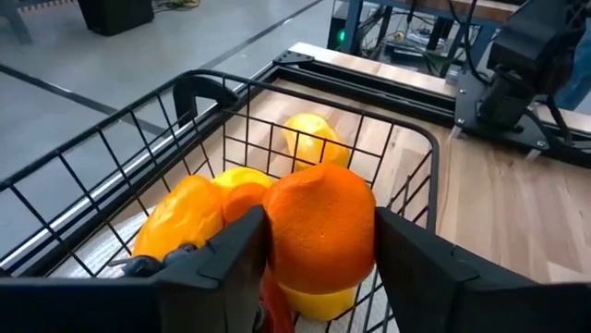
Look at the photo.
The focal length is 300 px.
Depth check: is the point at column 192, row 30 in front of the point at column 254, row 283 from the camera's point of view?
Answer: no
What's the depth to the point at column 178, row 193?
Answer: 24.7cm
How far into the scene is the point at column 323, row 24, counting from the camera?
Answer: 341.0cm
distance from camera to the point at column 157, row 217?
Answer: 23.0cm
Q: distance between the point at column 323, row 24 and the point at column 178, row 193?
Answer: 360.1cm
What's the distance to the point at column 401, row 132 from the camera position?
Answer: 44.4cm
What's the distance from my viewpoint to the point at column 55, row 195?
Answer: 136.7cm
